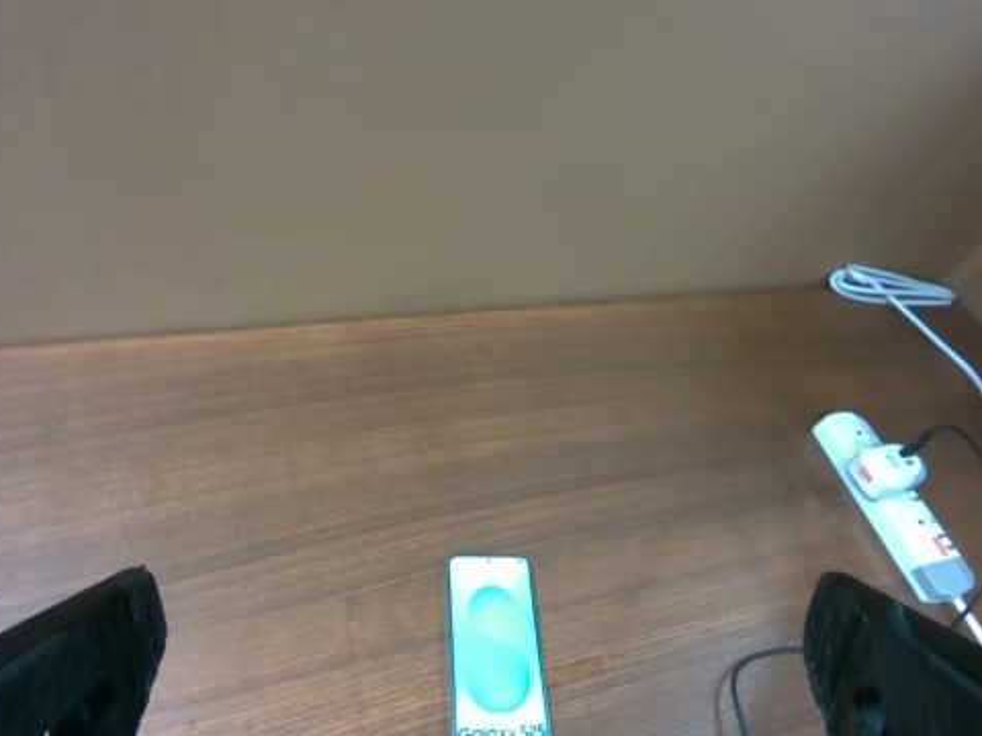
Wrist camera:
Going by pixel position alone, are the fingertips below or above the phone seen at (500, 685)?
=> above
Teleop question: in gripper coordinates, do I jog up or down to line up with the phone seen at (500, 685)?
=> down
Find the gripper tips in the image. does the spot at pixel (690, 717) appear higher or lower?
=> lower
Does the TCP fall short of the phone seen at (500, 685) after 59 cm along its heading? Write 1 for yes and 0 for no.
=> 0
